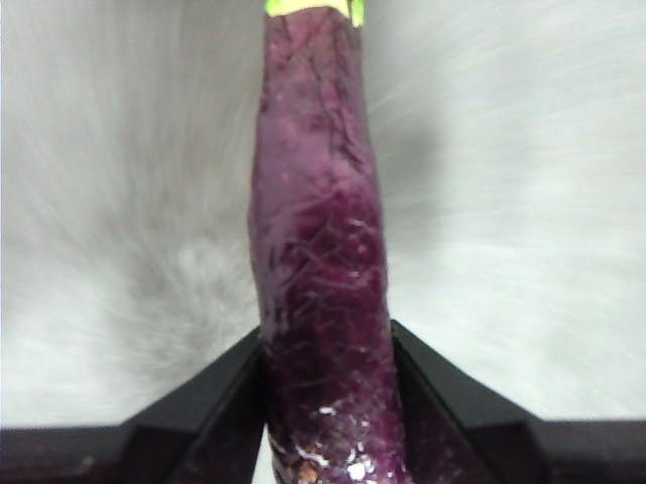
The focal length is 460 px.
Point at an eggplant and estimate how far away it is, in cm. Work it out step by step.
Position in the image: (335, 424)
Edges: (252, 251), (382, 237)
Size in pixels = √((382 - 252)² + (251 - 237)²) = 131 px
Actual size ≈ 2.8 cm
Depth = focal length · actual size / size in pixels = 460 · 2.8 / 131 = 9.8 cm
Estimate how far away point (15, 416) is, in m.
0.16
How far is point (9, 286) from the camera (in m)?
0.15
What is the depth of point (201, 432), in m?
0.08
